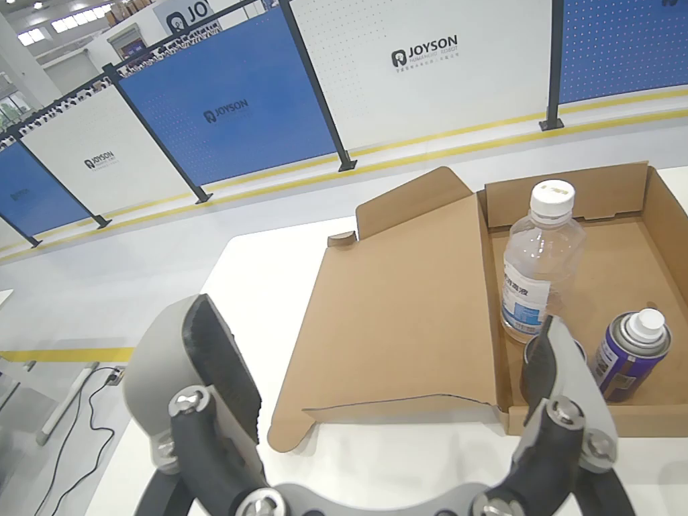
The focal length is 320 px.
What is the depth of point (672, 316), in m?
0.332
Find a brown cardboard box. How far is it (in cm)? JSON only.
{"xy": [402, 330], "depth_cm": 37.2}
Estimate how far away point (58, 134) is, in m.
2.616
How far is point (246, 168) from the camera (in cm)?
268.0
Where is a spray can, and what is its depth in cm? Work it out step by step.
Pixel: (637, 340)
Edges: (606, 333), (650, 371)
Size in pixels = √((650 − 606)² + (371 − 333)²) = 58 px
Physical size ≈ 4.4 cm
Distance = focal length × physical size / size in pixels = 320 × 4.4 / 58 = 24.3 cm
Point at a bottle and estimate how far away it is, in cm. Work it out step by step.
Pixel: (545, 244)
Edges: (504, 252), (575, 269)
Size in pixels = √((575 − 504)² + (269 − 252)²) = 73 px
Physical size ≈ 5.9 cm
Distance = focal length × physical size / size in pixels = 320 × 5.9 / 73 = 25.9 cm
